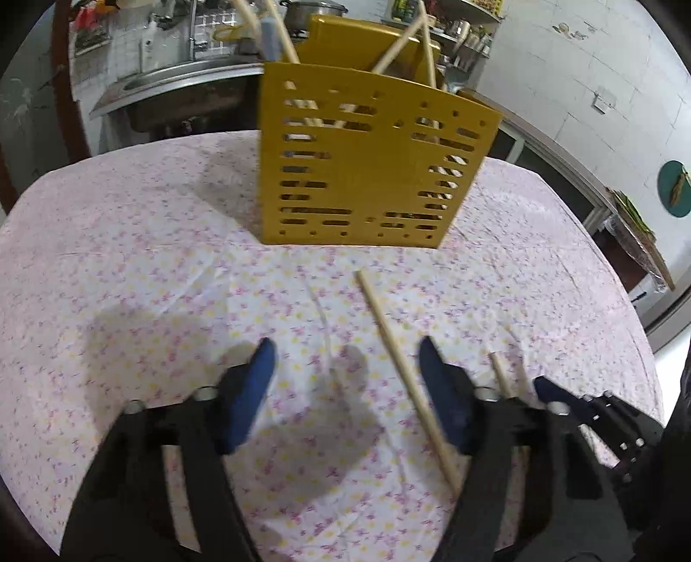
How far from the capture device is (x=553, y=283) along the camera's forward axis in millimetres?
233

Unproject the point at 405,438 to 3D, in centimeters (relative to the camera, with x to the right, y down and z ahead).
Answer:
(3.4, 9.1, 12.7)

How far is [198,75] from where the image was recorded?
0.495 m

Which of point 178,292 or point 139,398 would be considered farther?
point 178,292

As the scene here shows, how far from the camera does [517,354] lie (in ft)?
0.562

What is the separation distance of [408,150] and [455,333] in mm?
127

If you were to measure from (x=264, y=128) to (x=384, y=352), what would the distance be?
0.484 feet

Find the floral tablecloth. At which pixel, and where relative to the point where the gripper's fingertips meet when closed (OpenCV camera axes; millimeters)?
(129, 259), offset (-166, -47, 25)

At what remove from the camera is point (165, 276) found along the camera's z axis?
6.15 inches

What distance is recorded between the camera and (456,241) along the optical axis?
237 mm

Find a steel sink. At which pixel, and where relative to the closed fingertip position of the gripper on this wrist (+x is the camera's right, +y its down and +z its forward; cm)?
(172, 87), offset (-46.0, -53.8, 33.4)

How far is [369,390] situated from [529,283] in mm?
199

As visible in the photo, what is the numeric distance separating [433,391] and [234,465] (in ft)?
0.344

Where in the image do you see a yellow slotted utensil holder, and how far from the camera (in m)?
[371, 164], 0.154 m

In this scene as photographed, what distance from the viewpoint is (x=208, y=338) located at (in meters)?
0.141

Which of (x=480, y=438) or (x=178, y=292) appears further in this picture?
(x=178, y=292)

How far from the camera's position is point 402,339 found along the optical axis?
0.541 ft

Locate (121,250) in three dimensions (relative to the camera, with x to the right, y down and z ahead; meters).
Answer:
(-0.181, -0.020, 0.158)

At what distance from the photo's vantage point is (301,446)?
0.116 metres

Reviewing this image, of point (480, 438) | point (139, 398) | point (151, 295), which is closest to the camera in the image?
point (480, 438)
